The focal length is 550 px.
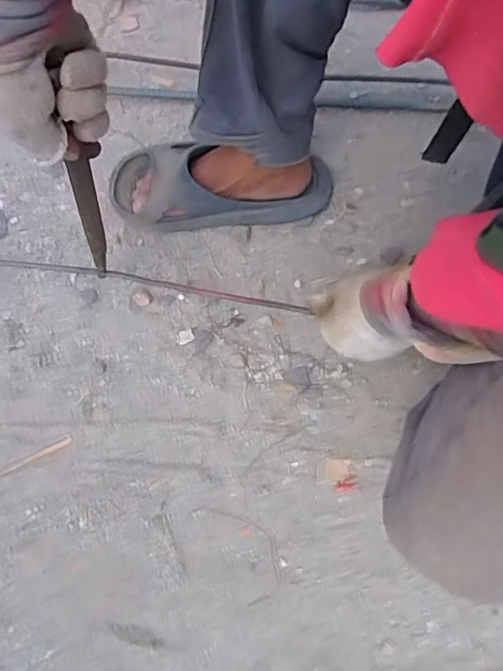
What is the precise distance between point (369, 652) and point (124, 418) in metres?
0.355

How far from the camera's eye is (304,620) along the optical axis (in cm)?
56.6

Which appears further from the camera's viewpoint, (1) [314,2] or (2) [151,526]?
(2) [151,526]

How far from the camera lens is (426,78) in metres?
0.691

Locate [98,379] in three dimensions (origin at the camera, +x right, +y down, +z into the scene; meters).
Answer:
(-0.180, 0.052, 0.625)

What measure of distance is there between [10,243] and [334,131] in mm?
420

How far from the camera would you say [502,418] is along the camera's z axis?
38.7cm

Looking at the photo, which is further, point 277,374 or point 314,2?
point 277,374

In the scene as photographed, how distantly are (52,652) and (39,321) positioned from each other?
36.2 centimetres

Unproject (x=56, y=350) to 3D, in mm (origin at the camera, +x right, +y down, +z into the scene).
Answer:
(-230, 19, 628)

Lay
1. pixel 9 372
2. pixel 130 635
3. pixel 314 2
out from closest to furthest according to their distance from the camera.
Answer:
pixel 314 2, pixel 130 635, pixel 9 372

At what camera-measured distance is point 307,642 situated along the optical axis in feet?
1.840

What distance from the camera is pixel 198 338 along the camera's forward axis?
0.637m

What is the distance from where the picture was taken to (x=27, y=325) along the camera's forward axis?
631 mm

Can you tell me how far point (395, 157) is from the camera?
0.691 meters

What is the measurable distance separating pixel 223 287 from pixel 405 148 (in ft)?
0.904

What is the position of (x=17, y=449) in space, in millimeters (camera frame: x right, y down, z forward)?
(-264, 129, 591)

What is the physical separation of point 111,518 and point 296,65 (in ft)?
1.584

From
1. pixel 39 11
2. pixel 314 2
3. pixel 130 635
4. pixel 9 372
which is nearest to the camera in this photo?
pixel 39 11

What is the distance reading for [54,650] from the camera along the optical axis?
541 mm

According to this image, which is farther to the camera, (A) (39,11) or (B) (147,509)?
(B) (147,509)

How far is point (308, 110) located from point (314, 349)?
0.249m

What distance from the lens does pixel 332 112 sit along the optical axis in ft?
2.292
